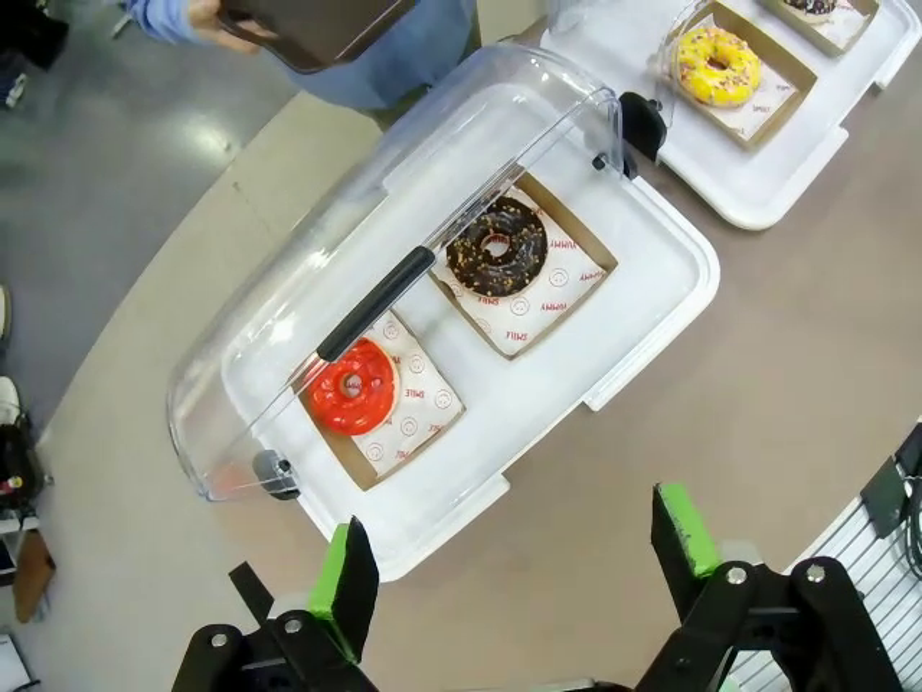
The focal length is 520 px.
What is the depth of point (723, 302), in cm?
44.4
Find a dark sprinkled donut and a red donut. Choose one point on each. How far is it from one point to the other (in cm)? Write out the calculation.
Dark sprinkled donut: at (510, 224), depth ≈ 46.5 cm
Red donut: at (353, 395), depth ≈ 49.0 cm
Gap across the image ≈ 21.6 cm
Depth gap = 49.0 - 46.5 = 2.5 cm
Straight-line distance = √(gap across the image² + depth gap²) = √(21.6² + 2.5²) = 21.7 cm
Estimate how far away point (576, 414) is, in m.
0.471
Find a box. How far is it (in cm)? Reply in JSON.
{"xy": [597, 258], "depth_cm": 46.1}
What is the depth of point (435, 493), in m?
0.489
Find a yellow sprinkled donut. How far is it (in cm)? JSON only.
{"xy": [718, 68], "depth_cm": 42.9}
